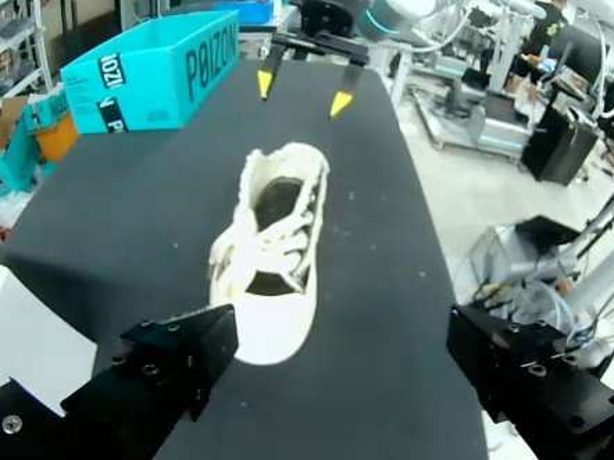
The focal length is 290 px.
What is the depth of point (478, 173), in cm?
189.2
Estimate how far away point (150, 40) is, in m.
0.63
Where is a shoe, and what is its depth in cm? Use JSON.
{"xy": [271, 242], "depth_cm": 23.4}
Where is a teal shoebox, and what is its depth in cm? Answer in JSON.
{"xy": [153, 68], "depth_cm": 36.6}
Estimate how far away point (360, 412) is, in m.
0.21
